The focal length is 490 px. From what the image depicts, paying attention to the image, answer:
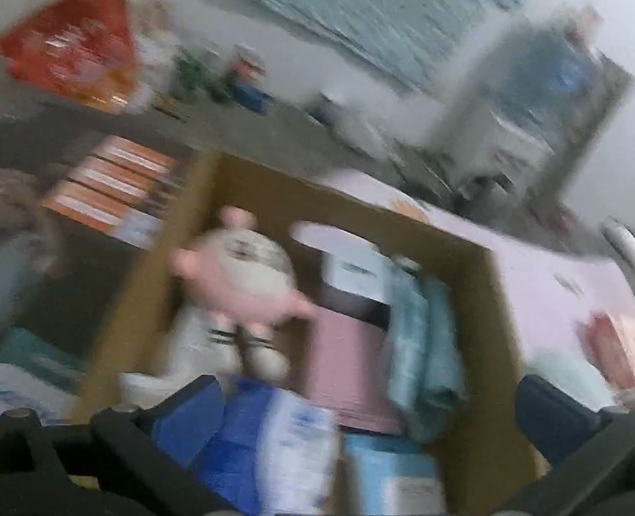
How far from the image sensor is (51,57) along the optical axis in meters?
1.13

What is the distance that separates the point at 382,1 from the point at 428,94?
0.44m

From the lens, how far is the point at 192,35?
171.5 cm

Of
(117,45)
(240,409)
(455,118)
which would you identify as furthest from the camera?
(455,118)

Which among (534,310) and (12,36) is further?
(12,36)

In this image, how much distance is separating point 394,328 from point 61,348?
300 mm

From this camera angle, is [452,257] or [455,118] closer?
[452,257]

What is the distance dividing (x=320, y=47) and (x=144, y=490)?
188.3 cm

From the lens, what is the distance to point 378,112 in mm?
1926

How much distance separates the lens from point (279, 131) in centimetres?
172.4

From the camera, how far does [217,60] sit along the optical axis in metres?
1.76

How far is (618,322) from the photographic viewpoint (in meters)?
0.59

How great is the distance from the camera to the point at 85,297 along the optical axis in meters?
0.45

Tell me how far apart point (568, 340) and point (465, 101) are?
4.896 feet

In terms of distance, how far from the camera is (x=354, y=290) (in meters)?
0.43

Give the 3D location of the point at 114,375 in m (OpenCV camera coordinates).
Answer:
(-0.114, 0.064, 0.249)

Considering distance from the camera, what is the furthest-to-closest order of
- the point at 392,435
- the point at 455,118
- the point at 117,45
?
the point at 455,118 → the point at 117,45 → the point at 392,435

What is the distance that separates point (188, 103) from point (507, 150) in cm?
118.7

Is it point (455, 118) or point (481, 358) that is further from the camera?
point (455, 118)

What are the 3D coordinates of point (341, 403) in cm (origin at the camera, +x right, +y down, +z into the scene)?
(1.8, 11.4, 37.3)

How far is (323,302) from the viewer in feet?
1.50

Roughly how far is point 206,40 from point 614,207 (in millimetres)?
1995

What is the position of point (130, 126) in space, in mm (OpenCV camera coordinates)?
(-281, -194, 672)
